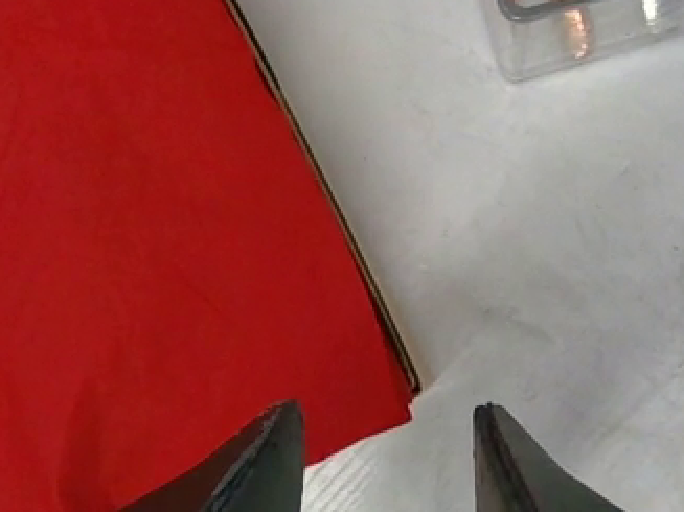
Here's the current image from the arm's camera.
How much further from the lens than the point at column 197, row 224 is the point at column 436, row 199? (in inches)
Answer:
It's 1.6 inches farther away.
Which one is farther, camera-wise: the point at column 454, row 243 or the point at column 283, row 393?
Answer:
The point at column 454, row 243 is further away.
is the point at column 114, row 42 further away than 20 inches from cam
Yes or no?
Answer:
No.
